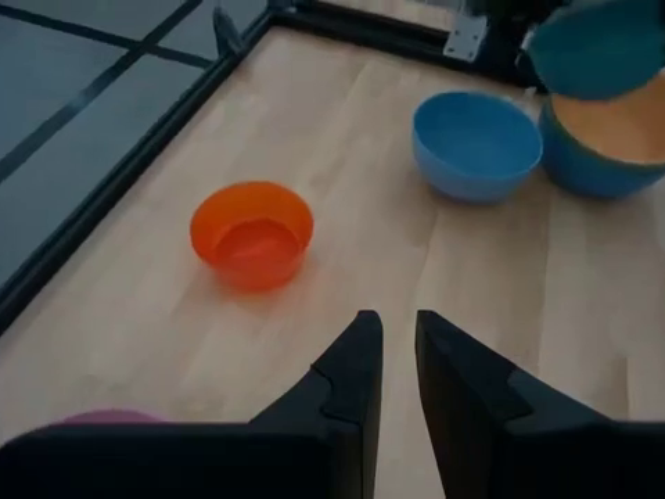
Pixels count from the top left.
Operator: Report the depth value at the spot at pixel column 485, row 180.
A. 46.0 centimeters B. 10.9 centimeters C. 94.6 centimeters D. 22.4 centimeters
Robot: A.
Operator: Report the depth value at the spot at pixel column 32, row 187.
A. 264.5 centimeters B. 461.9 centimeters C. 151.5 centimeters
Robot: C.
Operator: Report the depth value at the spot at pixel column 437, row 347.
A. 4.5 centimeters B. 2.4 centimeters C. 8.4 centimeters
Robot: C.
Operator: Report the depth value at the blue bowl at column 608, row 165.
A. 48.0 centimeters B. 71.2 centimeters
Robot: A.
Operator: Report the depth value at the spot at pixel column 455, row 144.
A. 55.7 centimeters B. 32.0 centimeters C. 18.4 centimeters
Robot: A.
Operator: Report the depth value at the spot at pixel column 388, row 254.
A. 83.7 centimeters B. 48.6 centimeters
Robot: B.
